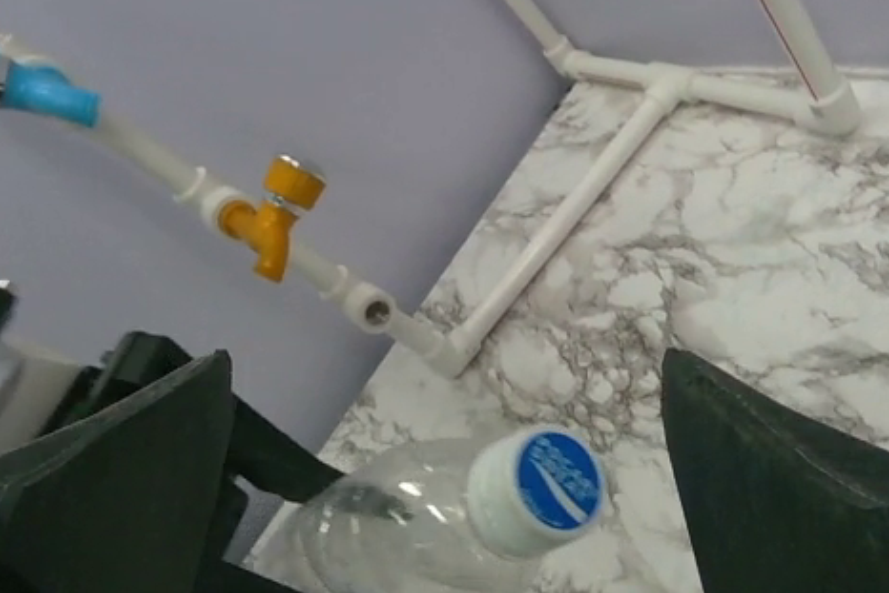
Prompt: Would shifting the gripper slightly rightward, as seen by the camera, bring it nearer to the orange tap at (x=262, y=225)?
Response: no

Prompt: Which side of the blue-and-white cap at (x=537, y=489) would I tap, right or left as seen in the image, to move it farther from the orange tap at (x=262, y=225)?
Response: left

